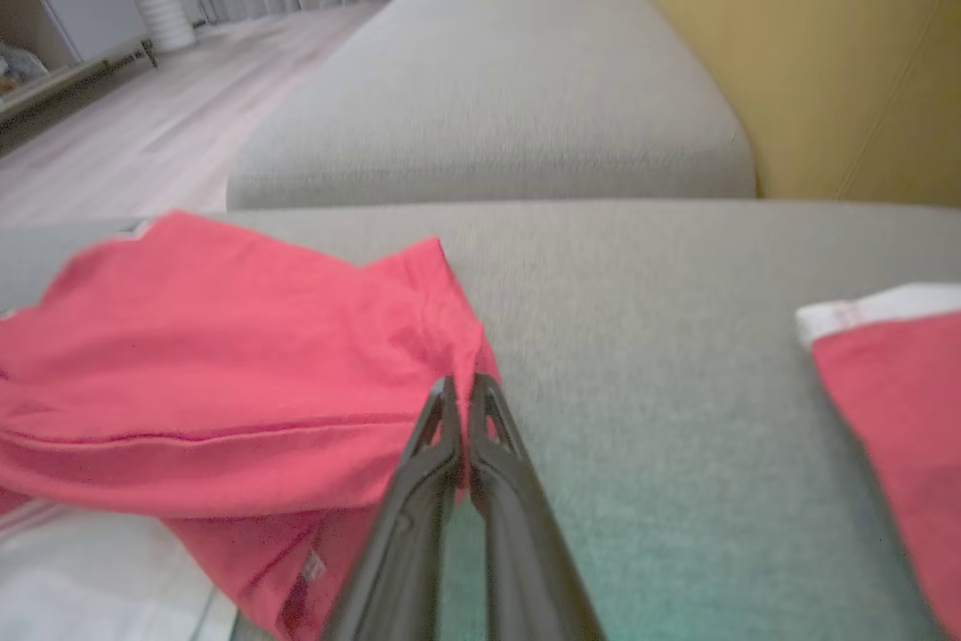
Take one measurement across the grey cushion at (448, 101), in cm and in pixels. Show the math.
Physical size ~ 48.0 cm
Edges: (283, 105), (720, 95)
Size in pixels = sqrt((720 - 283)**2 + (105 - 95)**2) = 437 px
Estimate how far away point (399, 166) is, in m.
0.416
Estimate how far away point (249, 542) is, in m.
0.119
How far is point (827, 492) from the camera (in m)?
0.129
